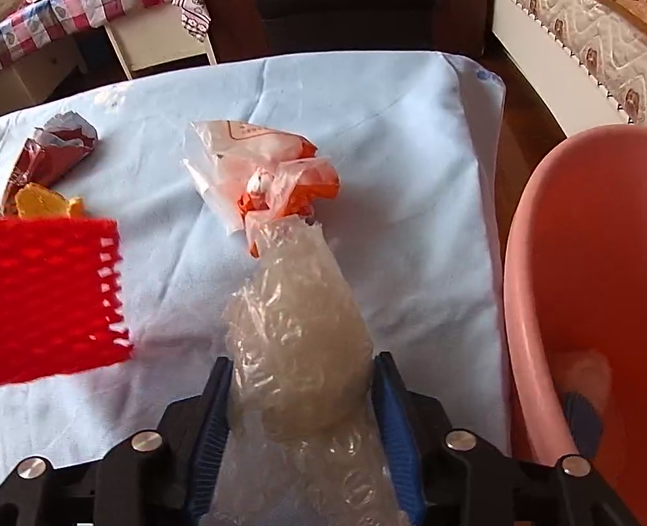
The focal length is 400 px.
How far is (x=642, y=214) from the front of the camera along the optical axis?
0.611ft

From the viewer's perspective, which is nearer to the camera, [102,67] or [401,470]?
[401,470]

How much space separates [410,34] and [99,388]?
4.253 feet

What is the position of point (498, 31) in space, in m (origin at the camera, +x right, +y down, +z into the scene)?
(0.572, -0.739, 1.048)

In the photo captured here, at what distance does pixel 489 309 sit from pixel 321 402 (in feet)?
0.25

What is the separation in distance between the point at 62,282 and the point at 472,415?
15.5 centimetres

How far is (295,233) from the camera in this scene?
0.12 m

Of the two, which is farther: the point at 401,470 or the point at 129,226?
the point at 129,226

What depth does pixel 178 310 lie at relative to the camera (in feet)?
0.57

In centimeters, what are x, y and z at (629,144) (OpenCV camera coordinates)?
(16.2, -6.2, 15.9)

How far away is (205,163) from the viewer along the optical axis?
0.580ft

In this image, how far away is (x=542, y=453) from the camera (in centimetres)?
9.2

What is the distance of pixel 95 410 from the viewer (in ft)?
0.48

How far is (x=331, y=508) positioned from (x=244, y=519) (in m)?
0.04

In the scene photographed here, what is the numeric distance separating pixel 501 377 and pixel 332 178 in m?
0.10

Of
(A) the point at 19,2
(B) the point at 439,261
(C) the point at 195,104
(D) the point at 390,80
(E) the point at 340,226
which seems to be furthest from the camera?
(A) the point at 19,2

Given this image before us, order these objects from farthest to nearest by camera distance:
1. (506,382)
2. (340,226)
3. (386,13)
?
(386,13) > (340,226) > (506,382)

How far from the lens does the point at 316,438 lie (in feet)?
0.34

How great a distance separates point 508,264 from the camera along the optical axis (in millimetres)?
129

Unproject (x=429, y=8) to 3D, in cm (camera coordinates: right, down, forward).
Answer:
(33.6, -78.2, 102.8)

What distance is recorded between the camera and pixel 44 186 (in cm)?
24.2

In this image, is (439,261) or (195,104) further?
(195,104)
